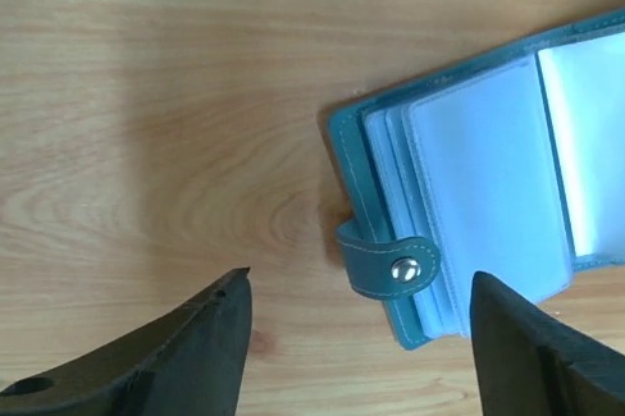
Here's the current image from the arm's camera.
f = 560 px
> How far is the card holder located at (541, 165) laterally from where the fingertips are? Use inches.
right 2.7
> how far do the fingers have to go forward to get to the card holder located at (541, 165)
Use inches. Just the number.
2.6
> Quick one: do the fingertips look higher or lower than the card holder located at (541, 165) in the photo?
lower
